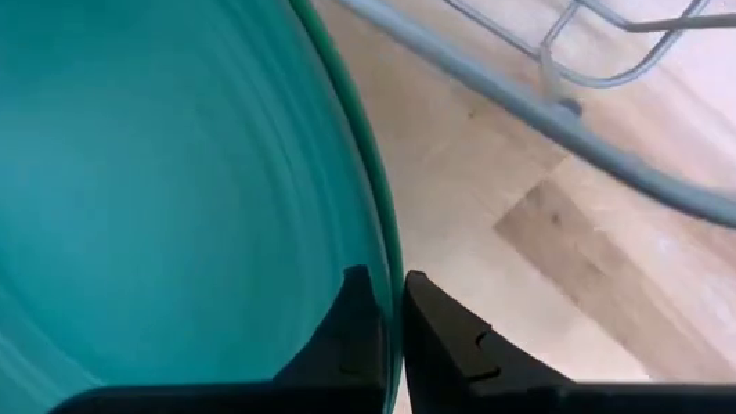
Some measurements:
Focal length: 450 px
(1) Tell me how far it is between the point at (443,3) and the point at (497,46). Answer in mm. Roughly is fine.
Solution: roughly 26 mm
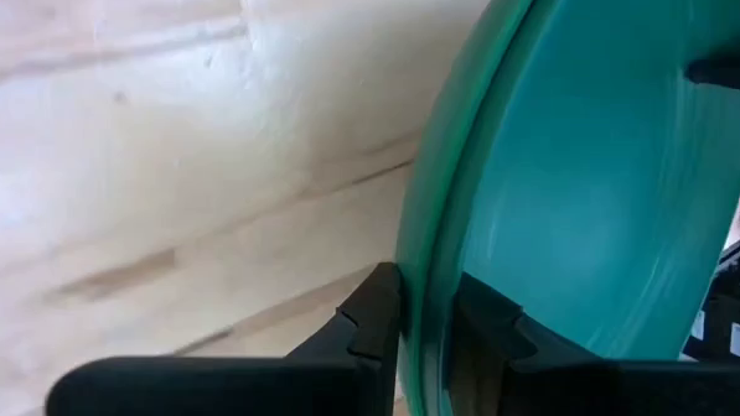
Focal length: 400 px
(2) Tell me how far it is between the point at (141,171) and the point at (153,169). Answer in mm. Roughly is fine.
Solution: roughly 4 mm
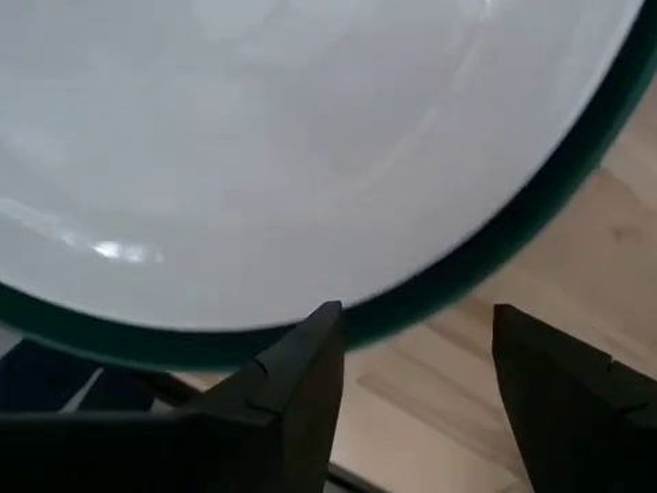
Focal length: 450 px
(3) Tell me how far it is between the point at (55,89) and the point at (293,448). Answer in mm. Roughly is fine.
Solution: roughly 148 mm
